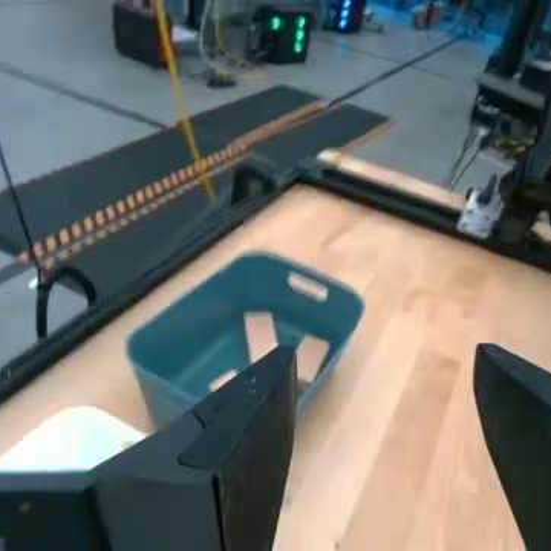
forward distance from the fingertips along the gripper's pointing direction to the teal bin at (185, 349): 32.8 centimeters
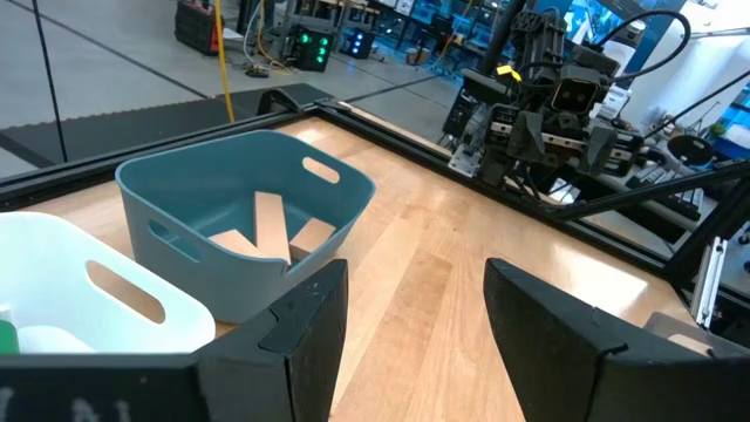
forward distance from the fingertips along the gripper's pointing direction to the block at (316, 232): 27.4 centimeters
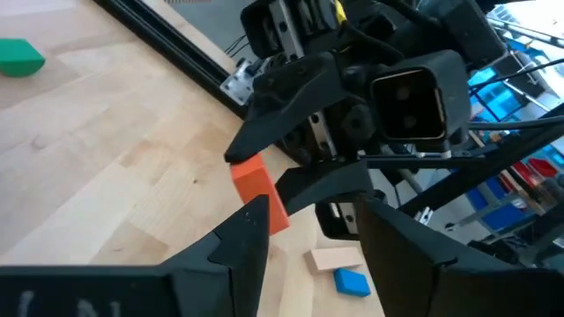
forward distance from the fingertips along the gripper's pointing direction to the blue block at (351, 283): 22.5 centimeters
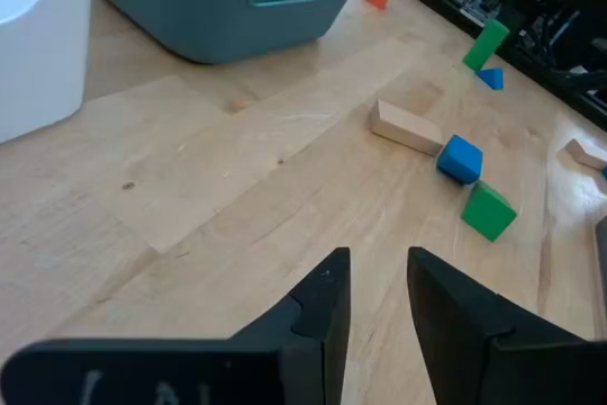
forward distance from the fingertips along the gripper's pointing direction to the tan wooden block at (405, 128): 19.5 centimeters
